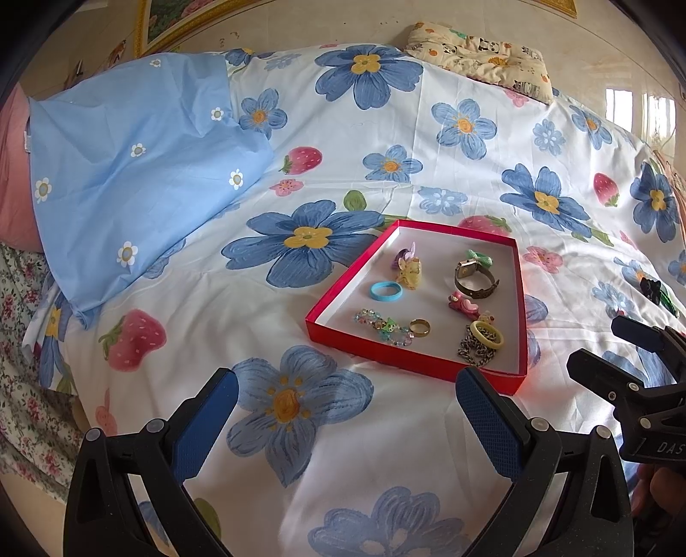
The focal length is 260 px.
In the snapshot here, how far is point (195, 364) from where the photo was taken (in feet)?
0.796

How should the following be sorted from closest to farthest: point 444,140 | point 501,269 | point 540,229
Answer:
1. point 501,269
2. point 540,229
3. point 444,140

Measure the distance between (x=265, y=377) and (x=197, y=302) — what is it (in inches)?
6.36

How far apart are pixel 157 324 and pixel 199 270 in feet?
0.372

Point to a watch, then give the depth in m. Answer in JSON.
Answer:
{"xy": [474, 279], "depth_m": 0.332}

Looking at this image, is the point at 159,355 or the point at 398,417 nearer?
the point at 398,417

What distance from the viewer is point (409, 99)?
0.513 m

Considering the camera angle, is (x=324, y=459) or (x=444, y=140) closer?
(x=324, y=459)

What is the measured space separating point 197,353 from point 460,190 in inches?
24.14

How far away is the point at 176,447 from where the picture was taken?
0.178ft

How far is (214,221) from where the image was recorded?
49.9cm

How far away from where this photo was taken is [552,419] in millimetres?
143

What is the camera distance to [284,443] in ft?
0.590

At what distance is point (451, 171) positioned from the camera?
0.582m

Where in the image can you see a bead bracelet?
(382, 326)

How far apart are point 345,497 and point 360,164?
2.183 feet

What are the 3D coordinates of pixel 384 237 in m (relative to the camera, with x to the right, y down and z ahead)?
(0.059, -0.089, 0.410)

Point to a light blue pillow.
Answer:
(129, 172)

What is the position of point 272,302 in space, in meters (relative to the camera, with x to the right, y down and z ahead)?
(-0.089, 0.011, 0.308)

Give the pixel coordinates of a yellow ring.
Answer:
(497, 345)

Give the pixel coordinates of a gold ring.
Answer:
[419,328]

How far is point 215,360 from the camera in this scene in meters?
0.246

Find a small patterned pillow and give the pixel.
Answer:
(480, 60)
